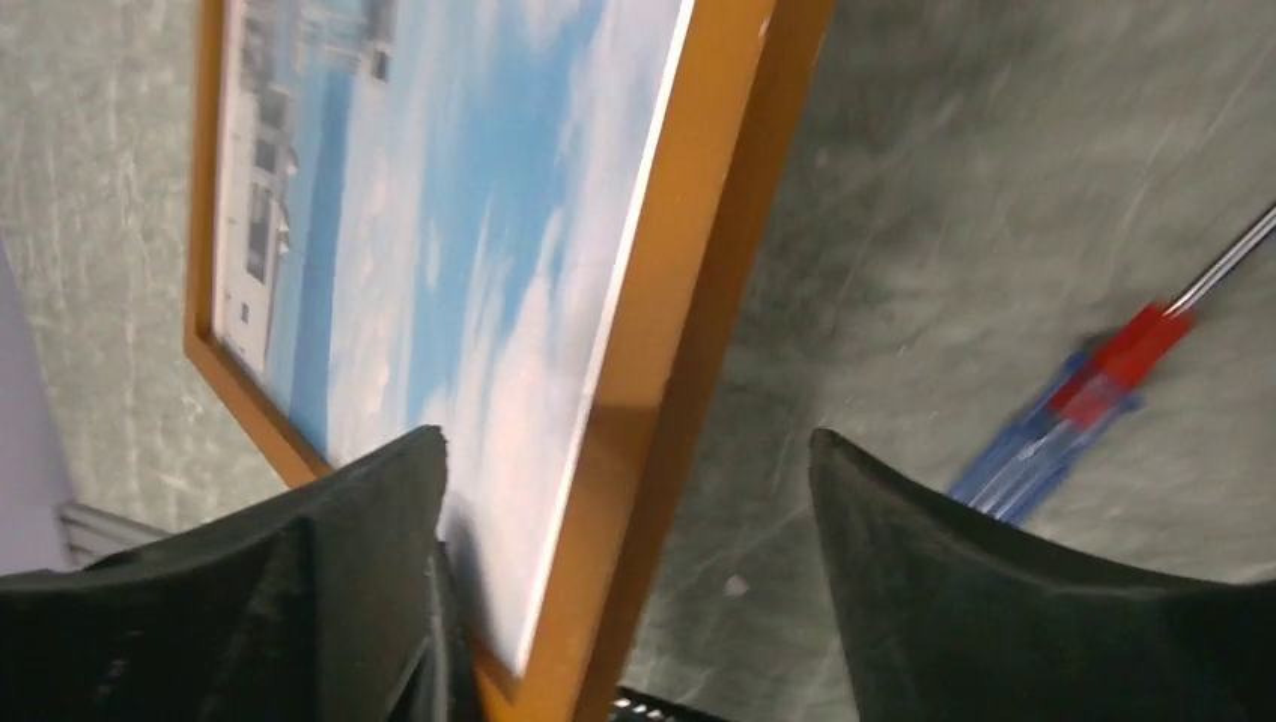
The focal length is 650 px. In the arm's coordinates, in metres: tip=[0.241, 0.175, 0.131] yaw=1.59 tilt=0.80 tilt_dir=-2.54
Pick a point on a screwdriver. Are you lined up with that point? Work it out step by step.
Screwdriver: at (1020, 467)
Where the gripper would land if it went straight down: (628, 437)
Gap right in the picture: about 0.081 m
Gap up in the picture: about -0.030 m
Picture right, in the arm's axes = (cos(yaw), sin(yaw)) = (cos(1.59), sin(1.59)) = (-0.019, 1.000)
Picture up, in the arm's axes = (-sin(yaw), cos(yaw)) = (-1.000, -0.019)
Move = gap right * picture right + gap up * picture up = 0.081 * (-0.019, 1.000) + (-0.030) * (-1.000, -0.019) = (0.028, 0.082) m
Goal = tip + move = (0.241, 0.175) + (0.028, 0.082) = (0.269, 0.257) m
Length of the move = sqrt(0.028^2 + 0.082^2) = 0.087 m
Lined up (within 0.02 m)? 0.087 >= 0.02, so no
